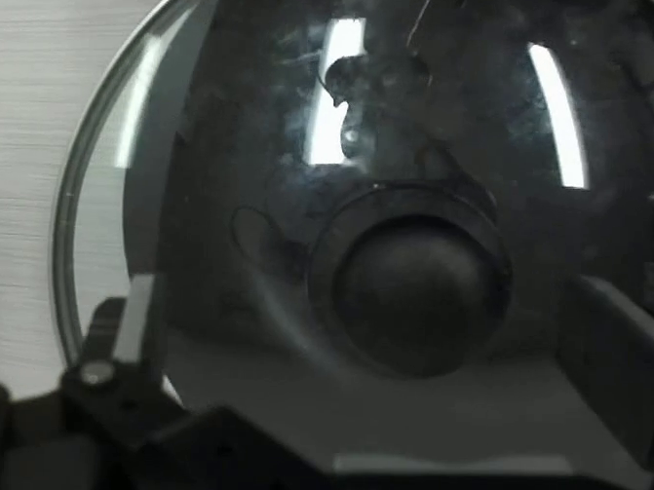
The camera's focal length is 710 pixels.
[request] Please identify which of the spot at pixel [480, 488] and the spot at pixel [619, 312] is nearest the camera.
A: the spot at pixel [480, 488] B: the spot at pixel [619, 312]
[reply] A
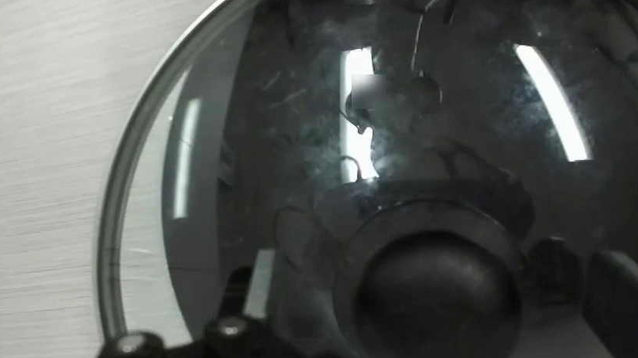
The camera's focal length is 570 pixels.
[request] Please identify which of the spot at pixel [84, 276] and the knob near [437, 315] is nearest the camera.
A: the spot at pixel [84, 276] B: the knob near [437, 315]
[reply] B
